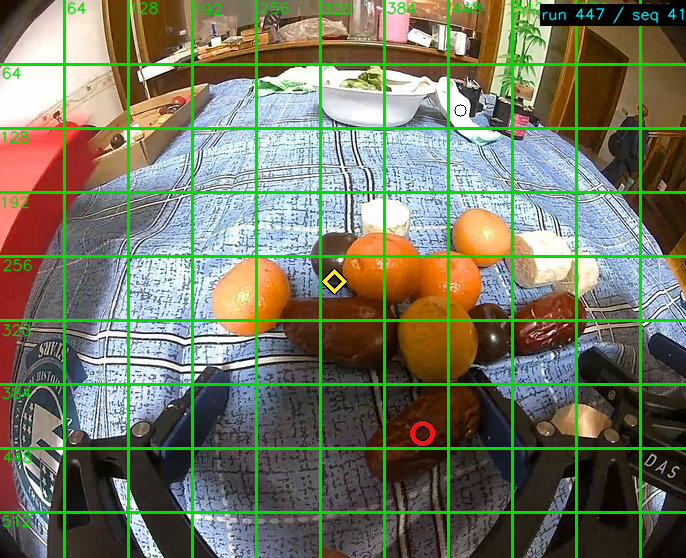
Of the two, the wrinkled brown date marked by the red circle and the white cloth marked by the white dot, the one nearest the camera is the wrinkled brown date.
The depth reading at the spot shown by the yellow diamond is 136mm.
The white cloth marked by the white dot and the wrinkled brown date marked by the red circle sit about 362mm from each other.
